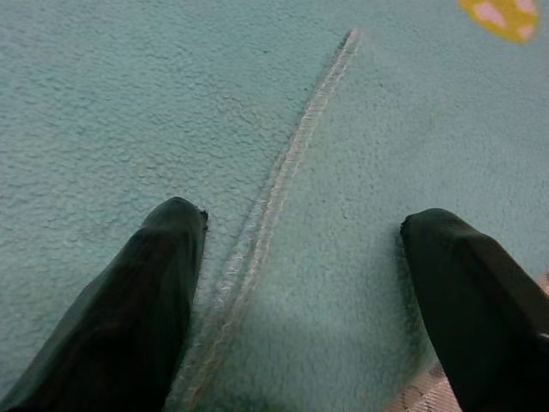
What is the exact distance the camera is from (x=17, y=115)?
3.65 inches

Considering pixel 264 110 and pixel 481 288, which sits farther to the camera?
pixel 264 110

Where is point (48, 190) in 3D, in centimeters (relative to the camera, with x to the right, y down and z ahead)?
(-5.7, -0.3, 8.9)

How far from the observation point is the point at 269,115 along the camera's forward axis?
11.0 cm

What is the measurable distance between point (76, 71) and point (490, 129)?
14.6 centimetres

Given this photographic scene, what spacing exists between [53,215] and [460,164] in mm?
128

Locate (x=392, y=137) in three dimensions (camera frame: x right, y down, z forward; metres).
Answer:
(0.040, -0.022, 0.118)

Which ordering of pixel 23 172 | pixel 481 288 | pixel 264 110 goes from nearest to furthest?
pixel 481 288 → pixel 23 172 → pixel 264 110

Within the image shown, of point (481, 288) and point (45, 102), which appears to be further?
point (45, 102)

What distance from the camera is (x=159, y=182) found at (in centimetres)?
9.8

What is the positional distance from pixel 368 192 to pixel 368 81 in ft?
0.134

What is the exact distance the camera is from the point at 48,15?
0.104 m

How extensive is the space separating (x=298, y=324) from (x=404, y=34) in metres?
0.121

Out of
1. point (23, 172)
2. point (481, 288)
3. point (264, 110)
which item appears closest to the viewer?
point (481, 288)

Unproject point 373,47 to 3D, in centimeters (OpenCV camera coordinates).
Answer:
(3.7, -5.8, 13.0)

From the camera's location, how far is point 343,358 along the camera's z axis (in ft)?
0.301

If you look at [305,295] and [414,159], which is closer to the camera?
[305,295]

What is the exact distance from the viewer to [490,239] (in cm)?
7.4

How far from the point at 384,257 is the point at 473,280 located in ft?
0.118

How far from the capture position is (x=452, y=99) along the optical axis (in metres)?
0.135

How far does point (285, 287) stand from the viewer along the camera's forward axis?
9.0cm

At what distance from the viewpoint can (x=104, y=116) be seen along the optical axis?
0.099 metres

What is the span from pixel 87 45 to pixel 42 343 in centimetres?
8.3
